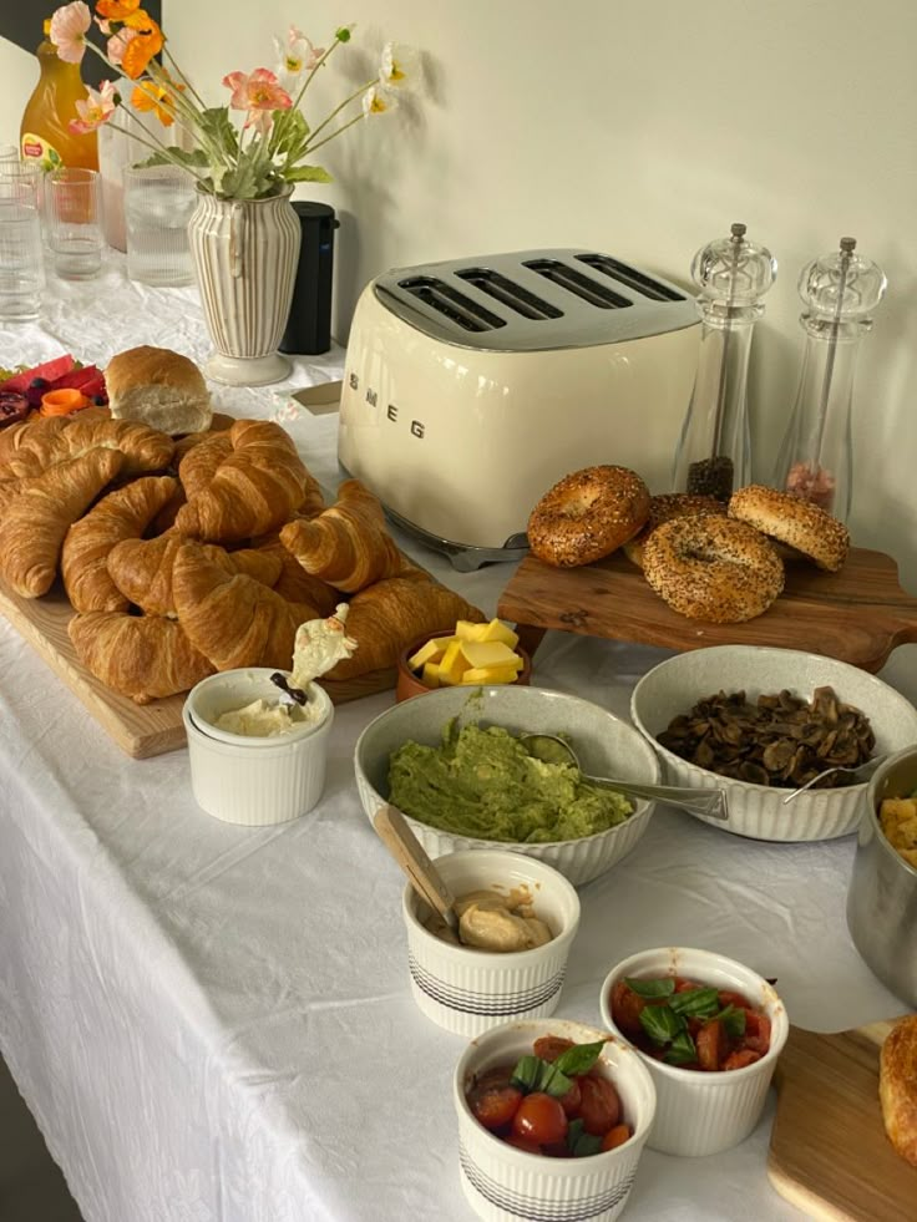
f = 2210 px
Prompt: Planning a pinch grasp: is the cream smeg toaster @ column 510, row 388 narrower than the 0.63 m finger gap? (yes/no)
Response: yes

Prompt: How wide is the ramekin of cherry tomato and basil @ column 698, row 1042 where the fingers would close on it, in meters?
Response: 0.08

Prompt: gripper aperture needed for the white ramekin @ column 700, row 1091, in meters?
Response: 0.07

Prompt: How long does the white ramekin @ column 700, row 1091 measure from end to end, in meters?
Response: 0.11

